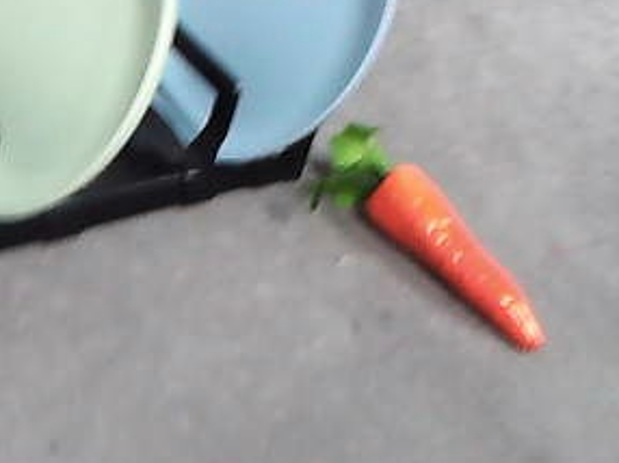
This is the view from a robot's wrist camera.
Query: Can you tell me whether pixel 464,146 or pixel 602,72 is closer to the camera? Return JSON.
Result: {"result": "pixel 464,146"}
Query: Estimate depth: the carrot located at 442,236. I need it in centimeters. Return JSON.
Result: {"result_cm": 60.2}
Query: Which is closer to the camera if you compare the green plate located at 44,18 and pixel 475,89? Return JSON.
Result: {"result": "green plate located at 44,18"}
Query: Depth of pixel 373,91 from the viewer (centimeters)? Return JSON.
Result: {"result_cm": 76.0}
